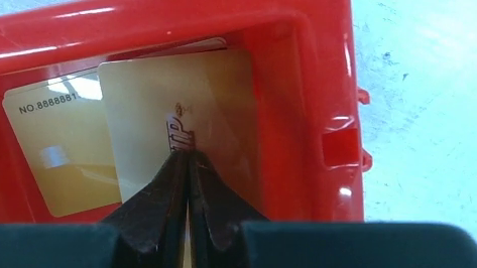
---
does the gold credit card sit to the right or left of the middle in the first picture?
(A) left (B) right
A
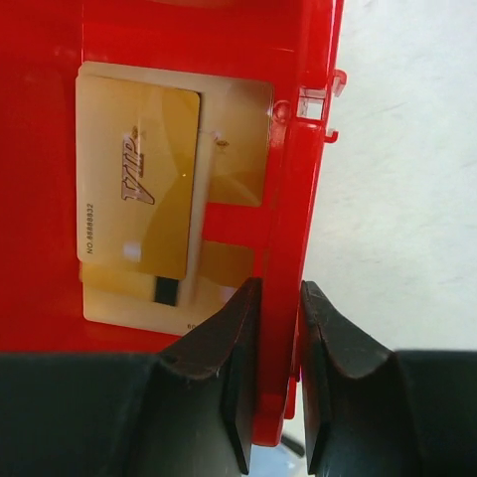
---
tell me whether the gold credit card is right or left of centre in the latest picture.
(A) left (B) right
A
